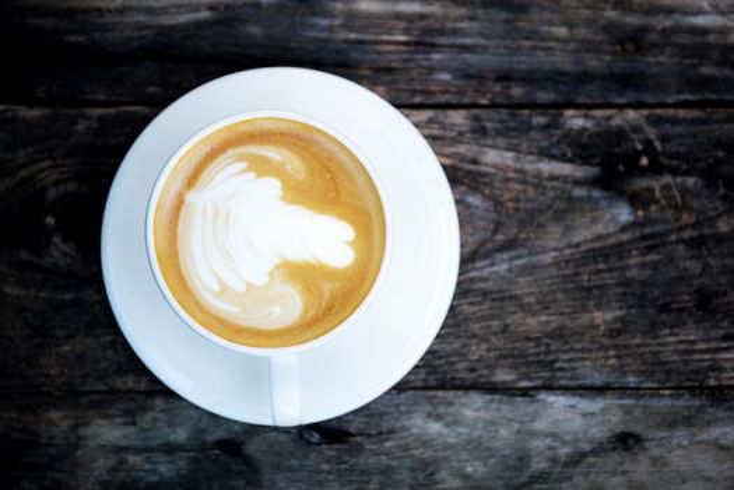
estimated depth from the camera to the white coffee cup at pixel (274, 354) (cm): 46
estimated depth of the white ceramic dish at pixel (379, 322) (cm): 50
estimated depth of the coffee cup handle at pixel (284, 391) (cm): 46
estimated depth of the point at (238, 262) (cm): 47
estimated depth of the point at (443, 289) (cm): 50
